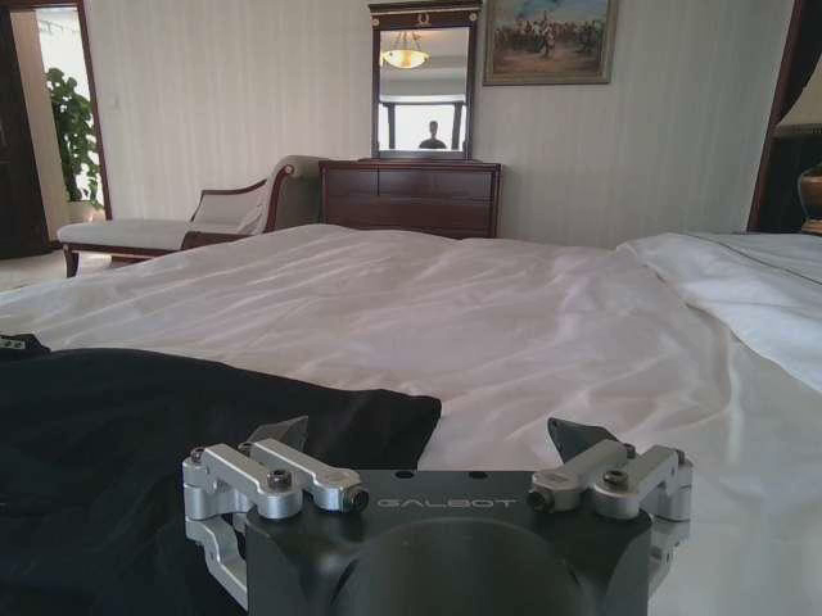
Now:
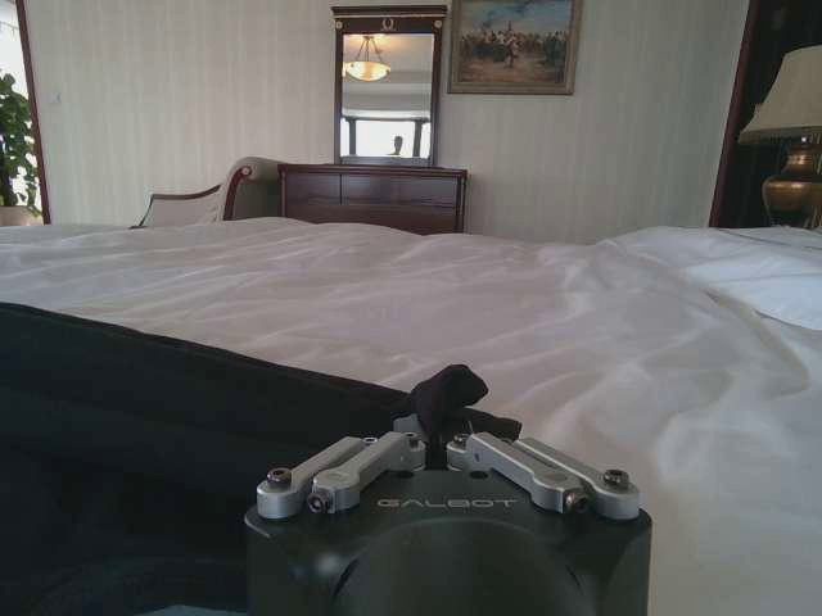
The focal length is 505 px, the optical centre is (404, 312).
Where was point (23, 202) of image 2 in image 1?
[86, 196]
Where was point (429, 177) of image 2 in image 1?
[464, 171]
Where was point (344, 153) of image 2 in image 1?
[383, 143]
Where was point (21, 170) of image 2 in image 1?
[84, 166]
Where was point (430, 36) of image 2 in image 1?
[465, 29]
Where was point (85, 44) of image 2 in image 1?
[140, 47]
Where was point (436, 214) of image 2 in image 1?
[470, 207]
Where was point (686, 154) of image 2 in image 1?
[727, 142]
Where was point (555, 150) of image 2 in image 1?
[591, 140]
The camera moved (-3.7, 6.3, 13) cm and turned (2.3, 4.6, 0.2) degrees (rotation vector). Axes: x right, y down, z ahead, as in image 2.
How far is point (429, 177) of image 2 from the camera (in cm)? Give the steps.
Same point in image 1: (464, 171)
Lens distortion: small
Corrected for the turn = (464, 171) rotated by (-2.3, -4.6, -0.2) degrees = (422, 193)
Shift in y = 193 - 177 = 16 px
Pixels from centre = 193 - 312 = -119 px
Depth = (focal length * move down - pixels from centre * move ahead) / shift = (505 * 6.3 - (-119) * 13) / 16 = (3181.5 - (-1547)) / 16 = 4728.5 / 16 = 295.5 cm
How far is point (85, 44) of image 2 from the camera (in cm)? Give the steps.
Same point in image 1: (140, 47)
Lens distortion: small
Corrected for the turn = (140, 47) rotated by (-2.3, -4.6, -0.2) degrees = (91, 62)
Shift in y = 62 - 44 = 18 px
Pixels from centre = 62 - 312 = -250 px
Depth = (focal length * move down - pixels from centre * move ahead) / shift = (505 * 6.3 - (-250) * 13) / 18 = (3181.5 - (-3250)) / 18 = 6431.5 / 18 = 357.3 cm
